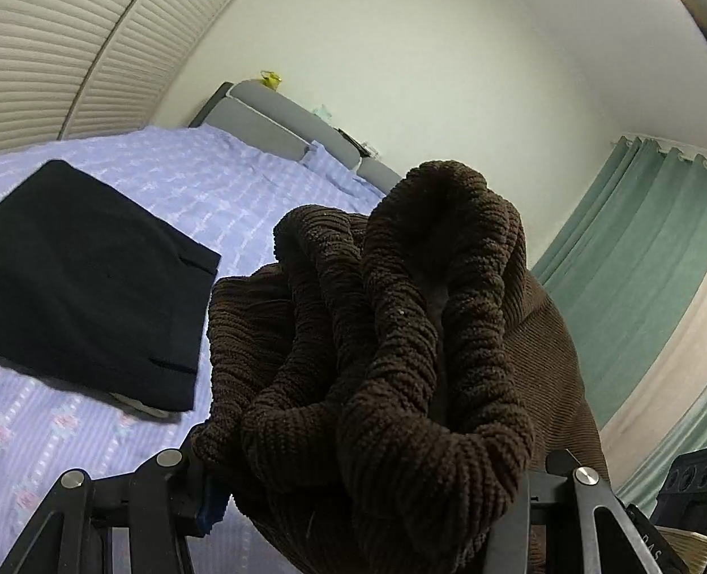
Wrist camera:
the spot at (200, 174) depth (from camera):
88 cm
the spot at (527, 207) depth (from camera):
241 cm
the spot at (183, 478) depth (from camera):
7 cm
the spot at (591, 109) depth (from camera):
217 cm
